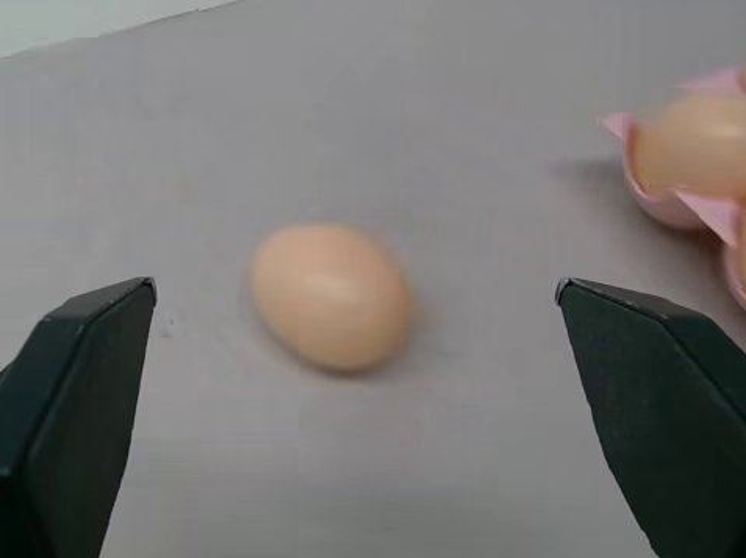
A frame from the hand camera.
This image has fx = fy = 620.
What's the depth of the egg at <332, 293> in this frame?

About 164 millimeters from the camera.

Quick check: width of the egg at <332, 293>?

It's about 45 millimeters across.

